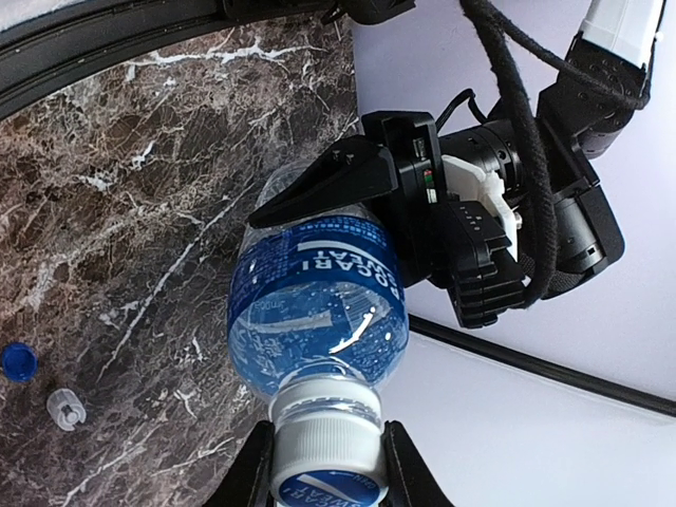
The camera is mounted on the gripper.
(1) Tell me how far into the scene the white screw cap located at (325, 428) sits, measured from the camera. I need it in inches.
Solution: 3.0 inches
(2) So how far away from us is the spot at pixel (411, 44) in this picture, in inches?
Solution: 19.3 inches
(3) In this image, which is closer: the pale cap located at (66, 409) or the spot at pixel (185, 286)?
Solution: The pale cap located at (66, 409)
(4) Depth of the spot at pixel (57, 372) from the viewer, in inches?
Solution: 9.7 inches
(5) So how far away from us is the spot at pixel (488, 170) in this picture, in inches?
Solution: 7.4 inches
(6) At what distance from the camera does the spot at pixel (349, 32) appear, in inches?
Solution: 18.9 inches
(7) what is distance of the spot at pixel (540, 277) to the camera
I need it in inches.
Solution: 4.2 inches
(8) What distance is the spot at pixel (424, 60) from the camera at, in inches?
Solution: 19.6 inches
